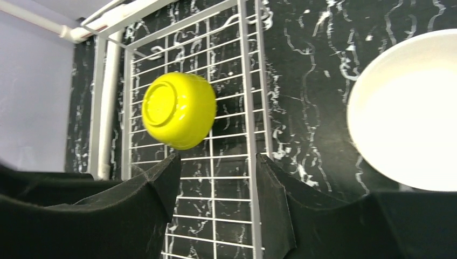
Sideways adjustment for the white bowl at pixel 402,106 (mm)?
Right: 144 mm
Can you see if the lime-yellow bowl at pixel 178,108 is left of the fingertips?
Yes
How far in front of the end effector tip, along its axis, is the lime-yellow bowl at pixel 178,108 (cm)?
12.7 cm
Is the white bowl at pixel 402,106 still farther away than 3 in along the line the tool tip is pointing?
No
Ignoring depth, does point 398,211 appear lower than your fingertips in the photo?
Yes
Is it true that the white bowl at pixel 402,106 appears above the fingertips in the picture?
Yes
